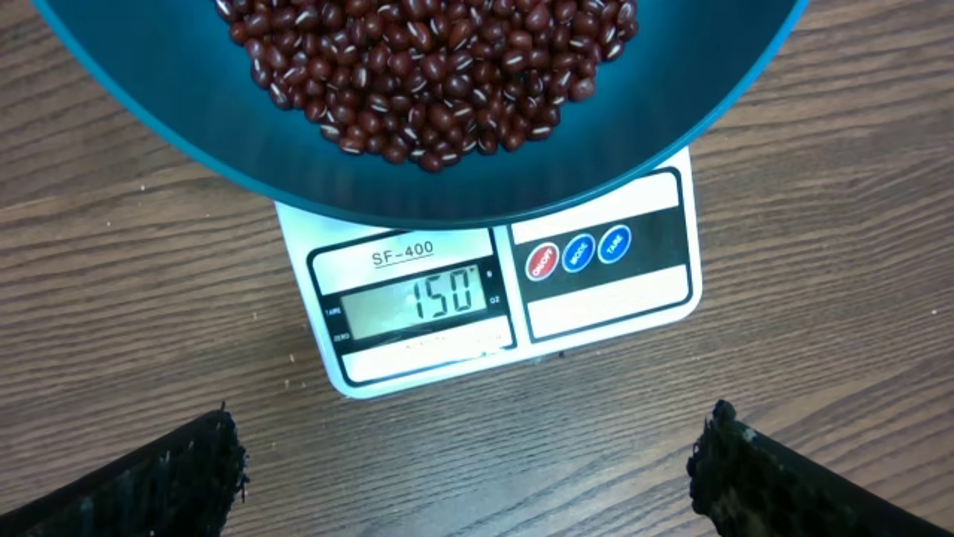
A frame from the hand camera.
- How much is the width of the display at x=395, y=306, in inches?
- 0.7 inches
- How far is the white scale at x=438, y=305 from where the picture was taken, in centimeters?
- 18.4 centimeters
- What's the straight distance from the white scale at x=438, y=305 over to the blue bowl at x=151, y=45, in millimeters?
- 116 millimeters
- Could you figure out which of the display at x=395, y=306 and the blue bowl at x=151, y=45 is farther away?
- The display
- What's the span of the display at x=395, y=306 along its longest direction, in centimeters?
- 5.2 centimeters
